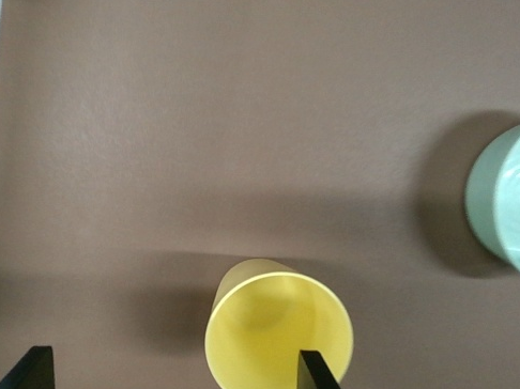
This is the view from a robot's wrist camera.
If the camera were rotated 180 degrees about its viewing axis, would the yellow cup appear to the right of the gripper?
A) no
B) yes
A
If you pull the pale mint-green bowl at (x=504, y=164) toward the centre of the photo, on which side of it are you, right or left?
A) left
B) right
A
